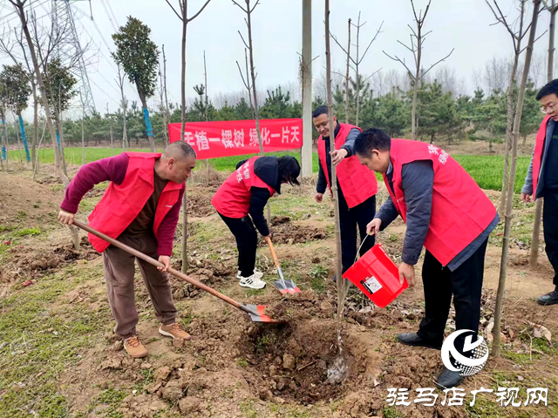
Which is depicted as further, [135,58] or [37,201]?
[135,58]

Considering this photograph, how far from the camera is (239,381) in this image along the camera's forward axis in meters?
2.17

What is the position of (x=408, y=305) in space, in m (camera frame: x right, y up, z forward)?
(1.20, -0.89, 3.09)

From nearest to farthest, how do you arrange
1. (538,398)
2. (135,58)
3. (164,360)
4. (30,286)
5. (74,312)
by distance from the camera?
(538,398)
(164,360)
(74,312)
(30,286)
(135,58)

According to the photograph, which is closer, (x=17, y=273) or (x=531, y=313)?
(x=531, y=313)

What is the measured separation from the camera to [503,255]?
201 cm

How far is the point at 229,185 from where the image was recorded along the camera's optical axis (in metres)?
3.42

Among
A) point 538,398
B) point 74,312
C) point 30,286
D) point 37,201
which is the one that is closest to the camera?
point 538,398

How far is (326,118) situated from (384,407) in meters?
2.24

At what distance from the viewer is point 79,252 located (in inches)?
181

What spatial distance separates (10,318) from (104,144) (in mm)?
42518

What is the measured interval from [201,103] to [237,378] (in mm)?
12866

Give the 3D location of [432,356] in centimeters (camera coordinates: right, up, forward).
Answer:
(102, -98, 221)

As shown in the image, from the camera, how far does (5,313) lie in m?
3.18

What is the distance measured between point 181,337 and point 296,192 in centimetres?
599

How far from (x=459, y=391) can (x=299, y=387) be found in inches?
40.5

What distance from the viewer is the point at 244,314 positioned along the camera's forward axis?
3000mm

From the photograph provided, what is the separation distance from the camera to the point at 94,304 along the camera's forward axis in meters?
3.26

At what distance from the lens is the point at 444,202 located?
187 cm

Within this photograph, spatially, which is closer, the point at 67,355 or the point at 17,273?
the point at 67,355

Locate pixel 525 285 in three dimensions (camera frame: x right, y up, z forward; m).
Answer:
(2.40, -0.74, 3.25)

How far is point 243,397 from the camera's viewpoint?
6.68ft

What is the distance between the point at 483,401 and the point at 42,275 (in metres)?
4.49
